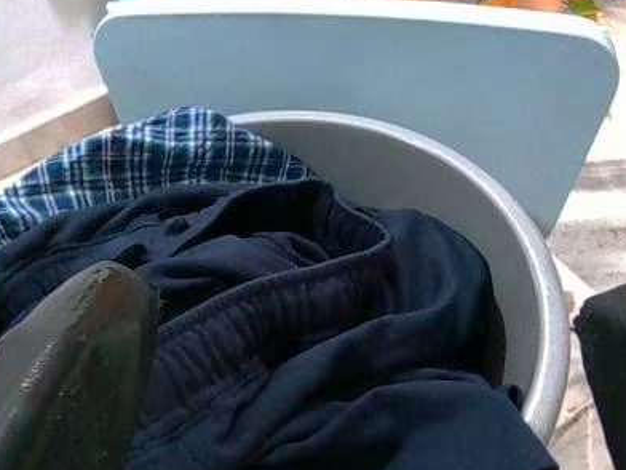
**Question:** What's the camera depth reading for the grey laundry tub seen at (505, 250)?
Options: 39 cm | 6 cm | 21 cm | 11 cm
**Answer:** 39 cm

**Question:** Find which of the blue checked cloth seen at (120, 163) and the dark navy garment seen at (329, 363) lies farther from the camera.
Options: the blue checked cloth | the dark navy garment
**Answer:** the blue checked cloth

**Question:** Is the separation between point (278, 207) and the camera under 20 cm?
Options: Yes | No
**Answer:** No

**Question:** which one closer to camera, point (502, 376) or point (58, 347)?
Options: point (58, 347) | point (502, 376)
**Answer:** point (58, 347)

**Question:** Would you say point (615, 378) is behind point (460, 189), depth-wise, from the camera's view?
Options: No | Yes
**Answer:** No

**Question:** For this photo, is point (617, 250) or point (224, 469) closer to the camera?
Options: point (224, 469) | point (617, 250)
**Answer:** point (224, 469)

